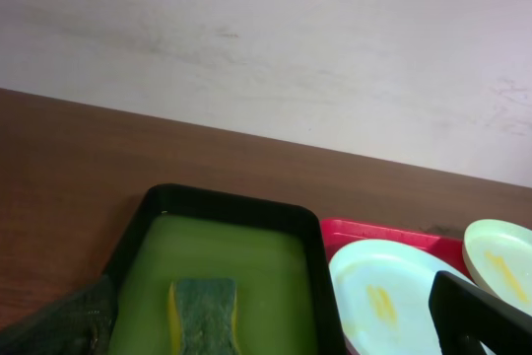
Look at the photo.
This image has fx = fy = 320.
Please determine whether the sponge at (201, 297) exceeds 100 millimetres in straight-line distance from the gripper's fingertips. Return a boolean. True
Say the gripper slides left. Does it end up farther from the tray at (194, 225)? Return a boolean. False
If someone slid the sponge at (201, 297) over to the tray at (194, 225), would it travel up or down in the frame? up
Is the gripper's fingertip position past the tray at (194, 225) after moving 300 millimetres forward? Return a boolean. True
